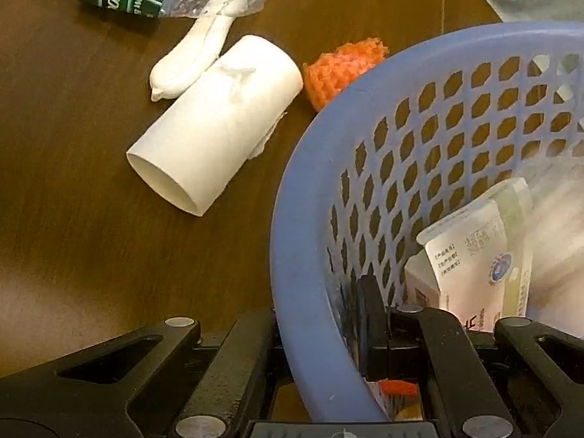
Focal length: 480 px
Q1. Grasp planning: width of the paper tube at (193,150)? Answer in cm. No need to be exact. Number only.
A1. 4

